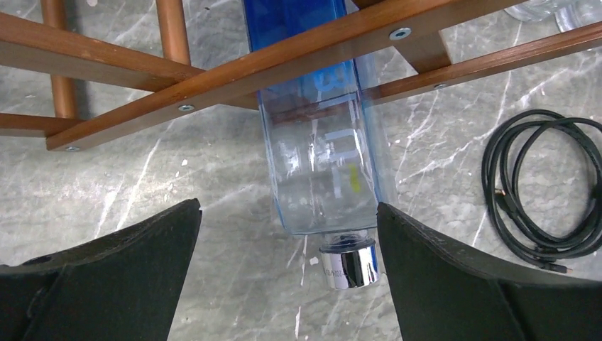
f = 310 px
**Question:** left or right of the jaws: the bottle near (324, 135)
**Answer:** right

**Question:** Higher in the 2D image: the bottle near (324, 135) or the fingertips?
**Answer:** the bottle near (324, 135)

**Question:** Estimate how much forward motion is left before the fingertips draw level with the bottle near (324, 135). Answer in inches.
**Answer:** 1.4

